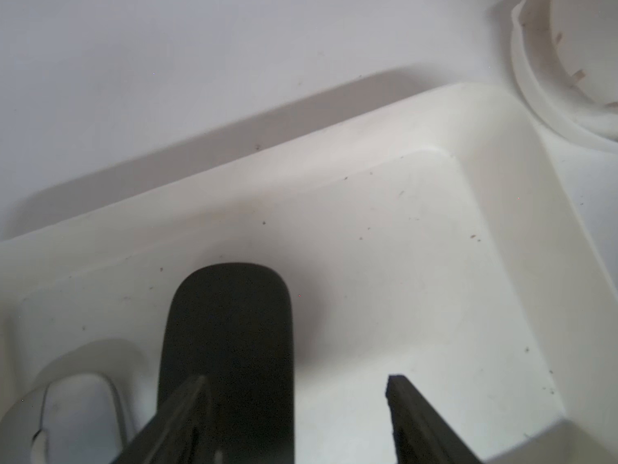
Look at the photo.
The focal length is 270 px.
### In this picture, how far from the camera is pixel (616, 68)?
124 mm.

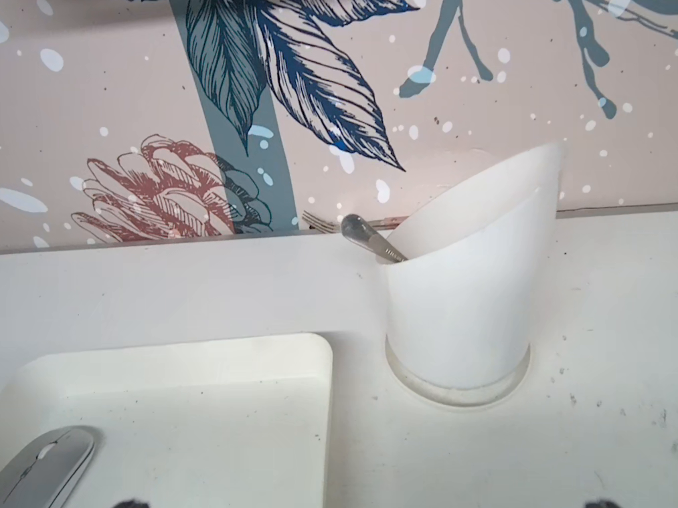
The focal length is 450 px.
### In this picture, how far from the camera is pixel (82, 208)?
580 mm.

